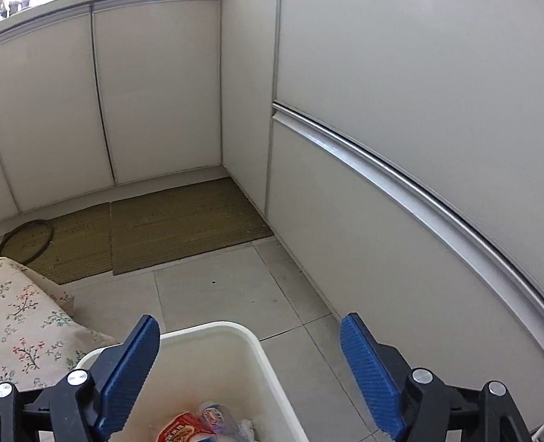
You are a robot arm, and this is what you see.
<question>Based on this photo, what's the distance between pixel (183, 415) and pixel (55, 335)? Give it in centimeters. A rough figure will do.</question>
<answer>27 centimeters</answer>
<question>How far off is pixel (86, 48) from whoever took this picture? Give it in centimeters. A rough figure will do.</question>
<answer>61 centimeters</answer>
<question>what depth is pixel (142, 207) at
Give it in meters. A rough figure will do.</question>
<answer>0.94 meters</answer>
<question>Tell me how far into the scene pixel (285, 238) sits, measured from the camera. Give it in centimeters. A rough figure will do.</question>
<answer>71 centimeters</answer>
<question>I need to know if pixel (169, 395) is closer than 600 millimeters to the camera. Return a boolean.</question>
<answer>true</answer>
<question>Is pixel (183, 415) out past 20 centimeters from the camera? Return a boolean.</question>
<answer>true</answer>
